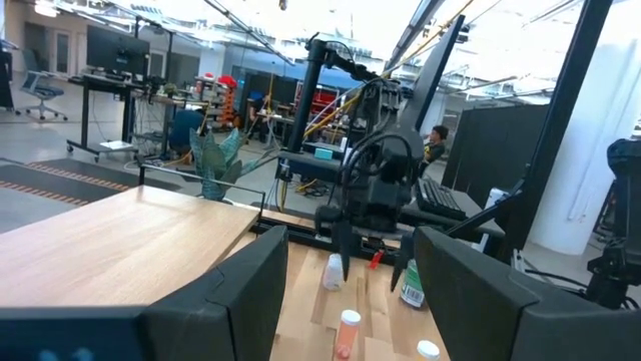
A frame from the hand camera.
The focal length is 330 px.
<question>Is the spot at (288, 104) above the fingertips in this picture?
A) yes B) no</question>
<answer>A</answer>
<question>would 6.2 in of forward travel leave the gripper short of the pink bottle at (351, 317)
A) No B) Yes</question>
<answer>B</answer>
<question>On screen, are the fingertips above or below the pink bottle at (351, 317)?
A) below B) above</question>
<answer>B</answer>
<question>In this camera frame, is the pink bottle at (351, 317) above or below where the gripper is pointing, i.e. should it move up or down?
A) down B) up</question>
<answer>A</answer>
